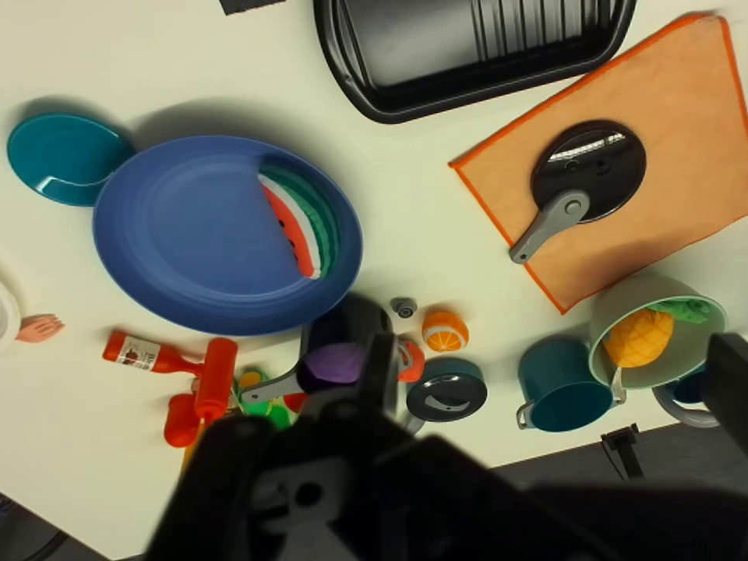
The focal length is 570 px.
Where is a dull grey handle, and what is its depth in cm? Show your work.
Pixel: (548, 227)
Endpoints: (510, 251), (588, 195)
Size in the image = √((588 - 510)² + (251 - 195)²) = 96 px
True size ≈ 10.8 cm
Distance = focal length · true size / size in the image = 570 · 10.8 / 96 = 64.1 cm
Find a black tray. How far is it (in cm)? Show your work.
Pixel: (435, 47)
Endpoints: (327, 61), (604, 61)
Size in the image = 604 - 327 = 277 px
True size ≈ 23.6 cm
Distance = focal length · true size / size in the image = 570 · 23.6 / 277 = 48.6 cm
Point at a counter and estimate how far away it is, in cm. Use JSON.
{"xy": [411, 195], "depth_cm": 59.5}
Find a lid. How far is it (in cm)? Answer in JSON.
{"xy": [590, 164], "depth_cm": 58.6}
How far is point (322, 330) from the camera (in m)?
0.636
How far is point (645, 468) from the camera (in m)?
1.067
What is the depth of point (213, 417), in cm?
64.3
